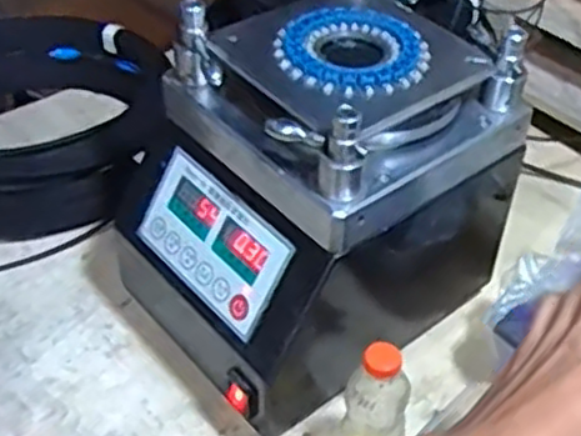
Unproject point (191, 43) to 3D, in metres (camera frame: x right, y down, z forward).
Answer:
(-0.075, -0.135, 0.646)

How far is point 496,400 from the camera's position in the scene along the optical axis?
0.412 metres

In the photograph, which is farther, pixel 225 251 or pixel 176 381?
pixel 176 381

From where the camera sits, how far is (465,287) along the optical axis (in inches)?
33.28

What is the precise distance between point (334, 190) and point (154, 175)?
0.716ft

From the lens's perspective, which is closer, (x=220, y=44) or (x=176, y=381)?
(x=220, y=44)

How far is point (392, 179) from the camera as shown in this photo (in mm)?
588

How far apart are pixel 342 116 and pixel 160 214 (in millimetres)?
224

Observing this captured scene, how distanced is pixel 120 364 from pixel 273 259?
0.732 ft

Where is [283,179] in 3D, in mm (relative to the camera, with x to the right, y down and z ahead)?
(-5, -28, 593)

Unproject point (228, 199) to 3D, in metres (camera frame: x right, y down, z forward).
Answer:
(-0.049, -0.015, 0.660)

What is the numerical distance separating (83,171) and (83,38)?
245 mm

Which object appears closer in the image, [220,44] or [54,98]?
[220,44]

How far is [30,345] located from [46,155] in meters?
0.196

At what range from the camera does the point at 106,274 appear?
82.4 cm

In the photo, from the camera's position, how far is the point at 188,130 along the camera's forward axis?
0.689 m

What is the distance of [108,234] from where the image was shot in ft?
2.837

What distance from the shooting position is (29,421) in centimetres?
71.3

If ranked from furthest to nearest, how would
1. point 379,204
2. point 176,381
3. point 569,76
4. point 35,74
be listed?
1. point 569,76
2. point 35,74
3. point 176,381
4. point 379,204

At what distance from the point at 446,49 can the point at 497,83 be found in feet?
0.166

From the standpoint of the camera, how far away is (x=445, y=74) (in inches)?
24.68

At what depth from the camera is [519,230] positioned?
34.14 inches

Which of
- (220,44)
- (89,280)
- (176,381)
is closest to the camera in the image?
(220,44)
